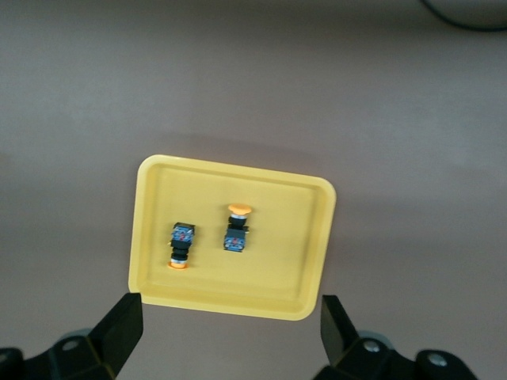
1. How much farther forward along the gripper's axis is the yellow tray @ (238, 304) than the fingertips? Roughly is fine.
Close to 37 centimeters.
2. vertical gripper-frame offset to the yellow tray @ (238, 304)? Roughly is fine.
It's 19 centimeters down.
